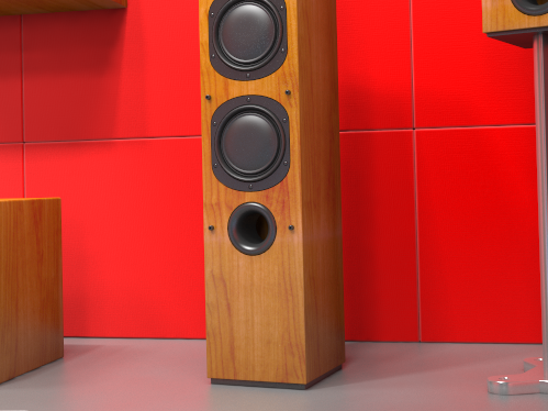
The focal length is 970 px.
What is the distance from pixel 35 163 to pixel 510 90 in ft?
3.92

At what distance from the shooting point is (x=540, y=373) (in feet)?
5.93

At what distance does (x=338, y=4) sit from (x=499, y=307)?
80 cm

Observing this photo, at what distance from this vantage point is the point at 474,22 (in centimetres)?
225

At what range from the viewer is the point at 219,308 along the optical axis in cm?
187

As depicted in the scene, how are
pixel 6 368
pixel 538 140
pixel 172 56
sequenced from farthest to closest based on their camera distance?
pixel 172 56 → pixel 6 368 → pixel 538 140

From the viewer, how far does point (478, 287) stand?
227cm

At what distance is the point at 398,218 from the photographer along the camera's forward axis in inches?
90.5

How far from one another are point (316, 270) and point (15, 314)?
0.63m

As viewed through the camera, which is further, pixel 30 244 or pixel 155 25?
pixel 155 25

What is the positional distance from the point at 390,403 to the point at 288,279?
0.96 ft

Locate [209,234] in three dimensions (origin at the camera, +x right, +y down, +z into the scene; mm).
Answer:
(-124, 55, 1870)

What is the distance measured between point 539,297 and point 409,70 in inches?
23.6

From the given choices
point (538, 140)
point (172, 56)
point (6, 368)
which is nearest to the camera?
point (538, 140)

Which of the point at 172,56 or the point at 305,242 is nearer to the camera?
the point at 305,242

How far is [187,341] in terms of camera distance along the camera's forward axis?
94.4 inches

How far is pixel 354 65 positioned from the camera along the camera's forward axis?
231cm

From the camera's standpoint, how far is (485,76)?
225cm

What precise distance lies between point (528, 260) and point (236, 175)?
2.58ft

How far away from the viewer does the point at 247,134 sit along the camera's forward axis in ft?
5.98

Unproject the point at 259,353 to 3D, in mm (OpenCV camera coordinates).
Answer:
(-27, 275, 1836)

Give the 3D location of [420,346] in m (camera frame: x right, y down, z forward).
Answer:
(0.33, 0.32, 2.25)
